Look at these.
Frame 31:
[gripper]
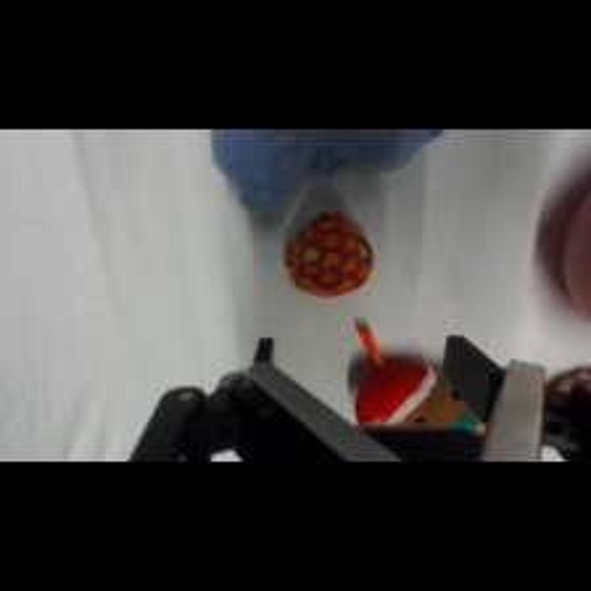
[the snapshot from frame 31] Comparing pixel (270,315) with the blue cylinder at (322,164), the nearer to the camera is the blue cylinder at (322,164).
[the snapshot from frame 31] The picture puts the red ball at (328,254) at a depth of 22.4 centimeters.
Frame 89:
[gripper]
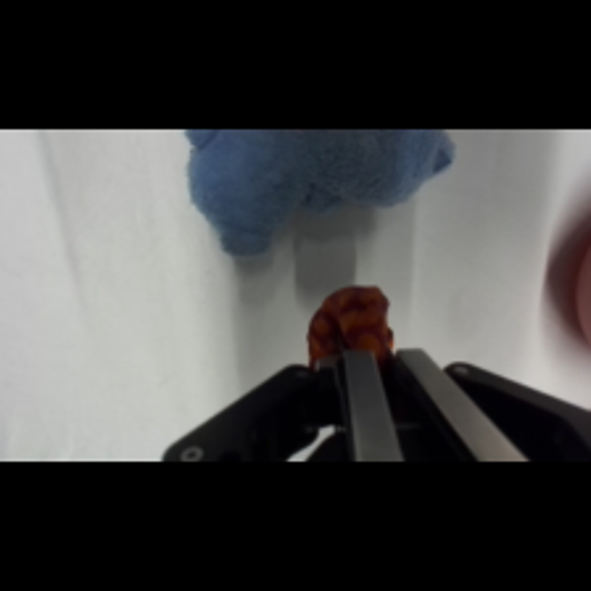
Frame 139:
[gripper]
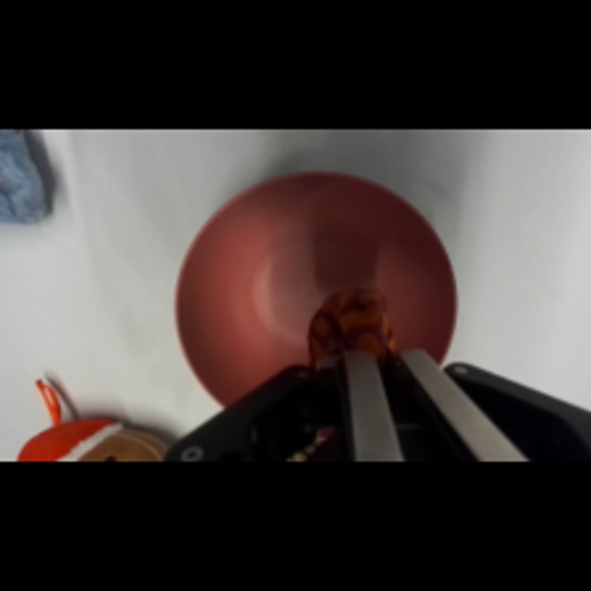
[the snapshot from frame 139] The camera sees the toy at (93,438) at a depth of 24.8 centimeters.
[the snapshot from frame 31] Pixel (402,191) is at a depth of 25.9 centimeters.
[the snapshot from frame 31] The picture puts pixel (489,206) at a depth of 26.1 centimeters.
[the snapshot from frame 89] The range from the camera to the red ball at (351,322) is 13.6 centimeters.
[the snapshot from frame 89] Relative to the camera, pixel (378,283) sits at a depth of 24.8 centimeters.
